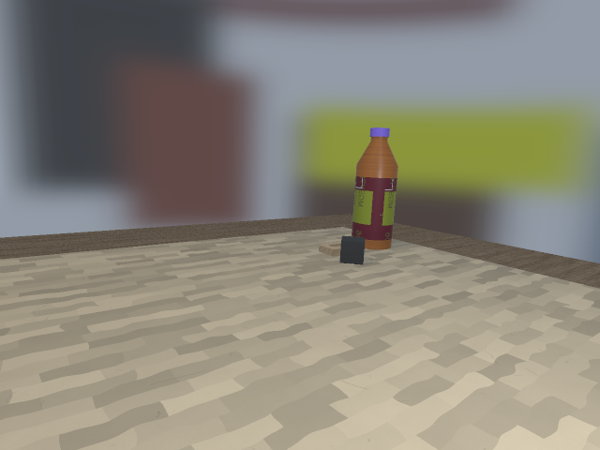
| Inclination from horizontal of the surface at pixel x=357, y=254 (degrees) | 90 degrees |
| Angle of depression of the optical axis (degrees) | 10 degrees |
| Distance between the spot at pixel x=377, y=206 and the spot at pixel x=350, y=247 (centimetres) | 11.3 centimetres |
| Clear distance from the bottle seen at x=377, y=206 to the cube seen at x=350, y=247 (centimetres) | 6.7 centimetres |
